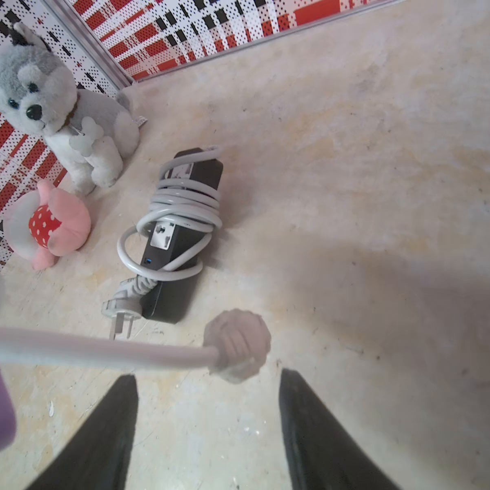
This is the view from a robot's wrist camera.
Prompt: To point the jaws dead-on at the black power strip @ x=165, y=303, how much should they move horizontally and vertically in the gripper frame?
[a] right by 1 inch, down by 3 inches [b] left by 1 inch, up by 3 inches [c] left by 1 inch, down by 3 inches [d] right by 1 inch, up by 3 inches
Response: [c] left by 1 inch, down by 3 inches

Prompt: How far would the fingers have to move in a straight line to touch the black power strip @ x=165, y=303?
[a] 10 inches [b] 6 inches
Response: [b] 6 inches

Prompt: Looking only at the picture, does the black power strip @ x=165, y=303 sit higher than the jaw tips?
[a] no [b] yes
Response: [b] yes

